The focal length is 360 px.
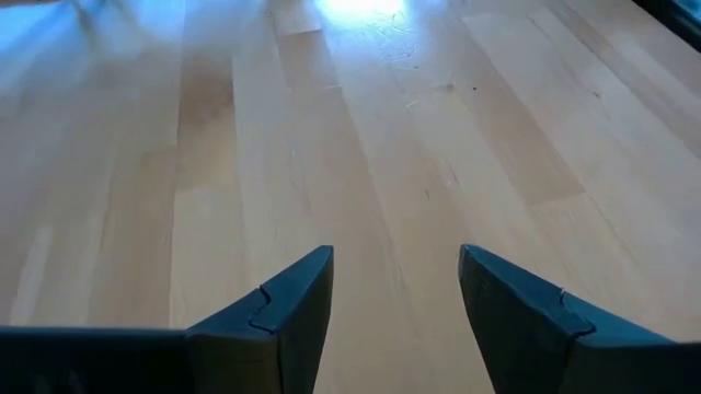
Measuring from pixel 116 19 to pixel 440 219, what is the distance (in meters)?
0.417

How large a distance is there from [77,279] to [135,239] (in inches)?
1.59

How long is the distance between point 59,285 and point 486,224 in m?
0.280

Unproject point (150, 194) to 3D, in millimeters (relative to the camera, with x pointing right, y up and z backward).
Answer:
(-150, 5, -261)

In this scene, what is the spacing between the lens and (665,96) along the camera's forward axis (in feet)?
0.990

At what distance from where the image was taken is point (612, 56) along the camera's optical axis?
0.333 m

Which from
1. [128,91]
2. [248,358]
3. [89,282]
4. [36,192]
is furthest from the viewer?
[128,91]

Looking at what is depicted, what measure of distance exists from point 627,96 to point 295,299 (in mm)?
357

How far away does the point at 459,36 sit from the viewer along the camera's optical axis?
35.6 cm

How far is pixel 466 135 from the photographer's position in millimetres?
284

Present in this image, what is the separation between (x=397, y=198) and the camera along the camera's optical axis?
0.829 ft

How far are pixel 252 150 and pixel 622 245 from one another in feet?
0.885

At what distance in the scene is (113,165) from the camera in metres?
0.277

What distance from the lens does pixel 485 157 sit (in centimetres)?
27.1

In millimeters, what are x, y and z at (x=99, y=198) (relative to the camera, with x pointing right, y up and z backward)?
(-188, 1, -260)

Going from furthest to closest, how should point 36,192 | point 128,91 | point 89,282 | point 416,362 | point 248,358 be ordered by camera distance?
point 128,91
point 36,192
point 89,282
point 416,362
point 248,358

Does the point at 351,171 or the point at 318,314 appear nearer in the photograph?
the point at 318,314

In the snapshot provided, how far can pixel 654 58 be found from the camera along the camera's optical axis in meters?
0.329

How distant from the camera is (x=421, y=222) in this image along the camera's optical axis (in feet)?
0.791

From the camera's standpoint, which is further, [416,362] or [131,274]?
[131,274]

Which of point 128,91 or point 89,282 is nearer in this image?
point 89,282

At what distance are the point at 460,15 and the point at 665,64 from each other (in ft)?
0.639

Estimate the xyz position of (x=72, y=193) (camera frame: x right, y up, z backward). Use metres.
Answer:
(-0.211, 0.006, -0.263)
